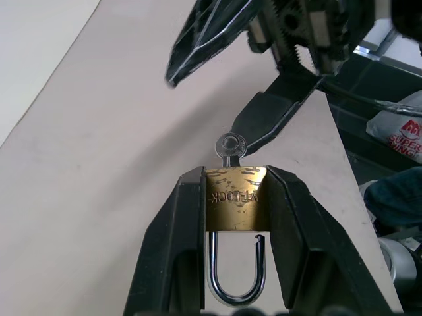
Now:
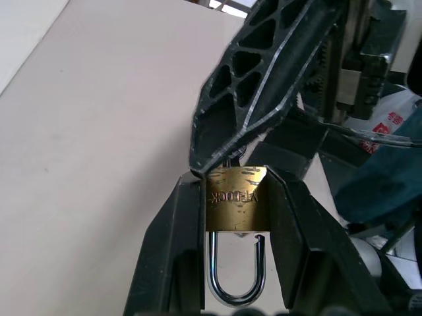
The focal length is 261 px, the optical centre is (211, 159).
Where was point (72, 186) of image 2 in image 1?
[104, 178]
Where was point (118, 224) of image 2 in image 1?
[147, 215]
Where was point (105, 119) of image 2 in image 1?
[133, 114]
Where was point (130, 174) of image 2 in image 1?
[159, 167]
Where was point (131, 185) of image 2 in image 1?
[159, 178]
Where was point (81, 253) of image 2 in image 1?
[112, 241]
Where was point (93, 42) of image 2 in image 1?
[122, 41]
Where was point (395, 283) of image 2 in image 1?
out of view
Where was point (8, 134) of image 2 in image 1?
[45, 129]
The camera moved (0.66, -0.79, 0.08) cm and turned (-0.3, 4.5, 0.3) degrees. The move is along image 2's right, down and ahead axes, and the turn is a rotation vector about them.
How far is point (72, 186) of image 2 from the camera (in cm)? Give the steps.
Match in image 1: (104, 178)
Lens distortion: small
With the camera's turn undone = (104, 178) rotated by (0.3, -4.5, -0.3) degrees = (79, 178)
Shift in y = 178 - 186 = -8 px, too small to triangulate
Depth ~ 23.6 cm
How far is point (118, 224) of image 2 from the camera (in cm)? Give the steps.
Match in image 1: (147, 215)
Lens distortion: small
With the camera's turn undone = (147, 215) rotated by (0.3, -4.5, -0.3) degrees = (125, 215)
Shift in y = 215 - 224 = -9 px, too small to triangulate
Depth ~ 22.5 cm
